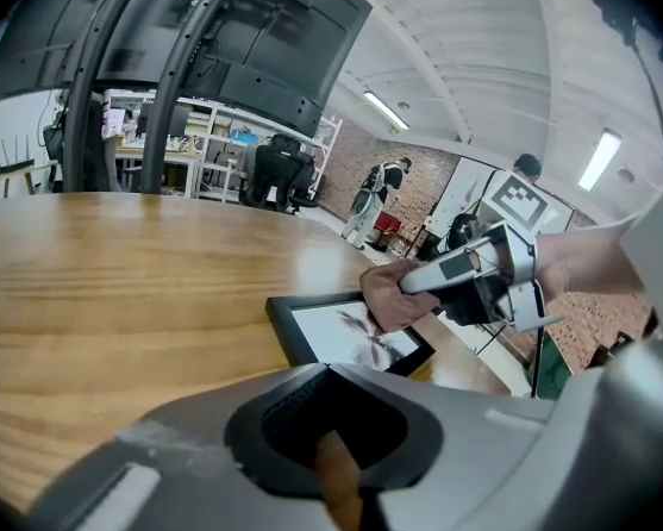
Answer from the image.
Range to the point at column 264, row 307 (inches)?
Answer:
6
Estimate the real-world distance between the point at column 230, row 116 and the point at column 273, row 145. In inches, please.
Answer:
68
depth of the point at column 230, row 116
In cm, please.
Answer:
214
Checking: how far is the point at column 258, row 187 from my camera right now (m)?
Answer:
1.69
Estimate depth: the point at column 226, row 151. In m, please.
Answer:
2.69
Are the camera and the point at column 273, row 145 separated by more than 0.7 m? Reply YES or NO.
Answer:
YES.
